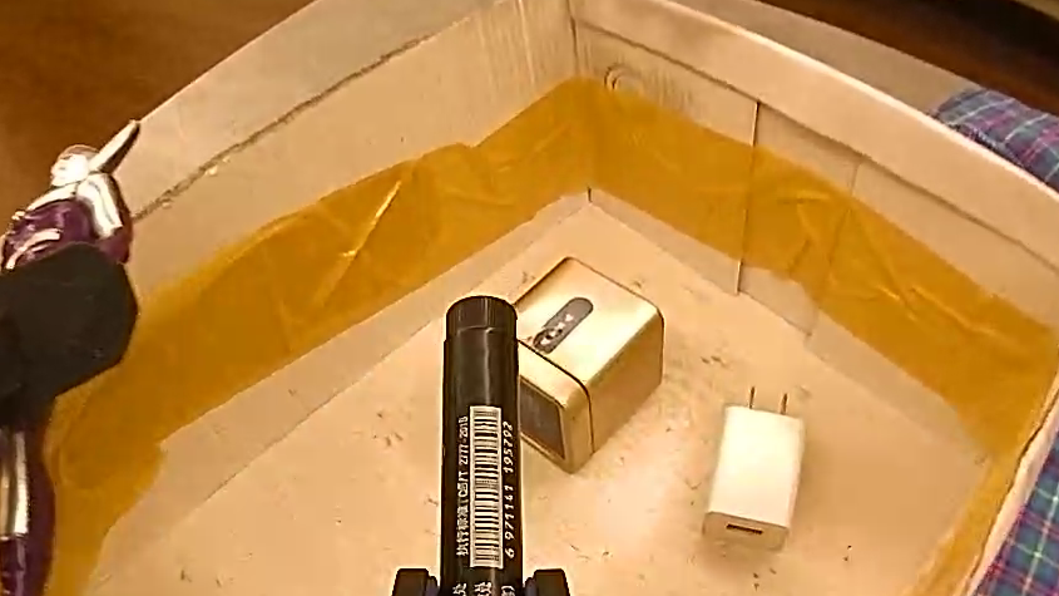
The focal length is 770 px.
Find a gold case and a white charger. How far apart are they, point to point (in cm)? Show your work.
Gold case: at (588, 365), depth ≈ 24.5 cm
White charger: at (753, 478), depth ≈ 24.0 cm
Offset in the image plane ≈ 6.6 cm
Depth offset = 24.5 - 24.0 = 0.5 cm
Straight-line distance = √(offset in the image plane² + depth offset²) = √(6.6² + 0.5²) = 6.6 cm
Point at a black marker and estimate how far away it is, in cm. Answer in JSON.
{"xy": [479, 546], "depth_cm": 11.9}
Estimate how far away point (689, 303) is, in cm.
31.1
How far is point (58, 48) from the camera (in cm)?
175.5
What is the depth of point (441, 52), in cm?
24.8
